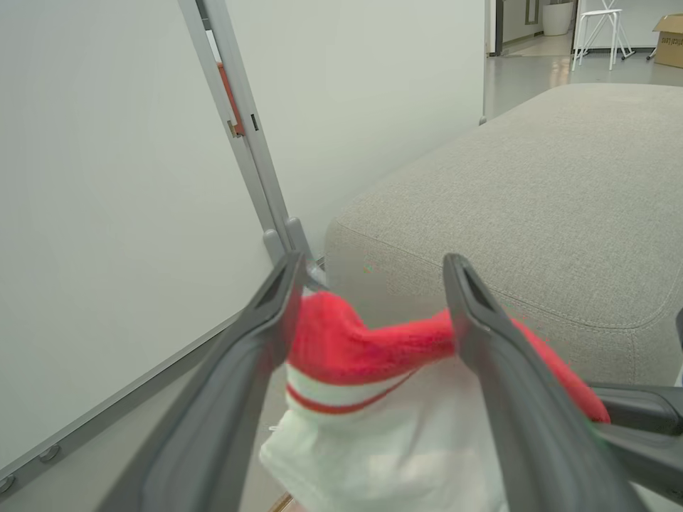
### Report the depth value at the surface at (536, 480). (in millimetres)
52 millimetres

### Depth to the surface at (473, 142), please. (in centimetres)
73.5 centimetres

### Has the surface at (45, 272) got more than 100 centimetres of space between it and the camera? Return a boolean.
False

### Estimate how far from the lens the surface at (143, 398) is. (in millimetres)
811 millimetres

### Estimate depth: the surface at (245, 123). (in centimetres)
74.5 centimetres

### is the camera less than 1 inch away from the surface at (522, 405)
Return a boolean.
False

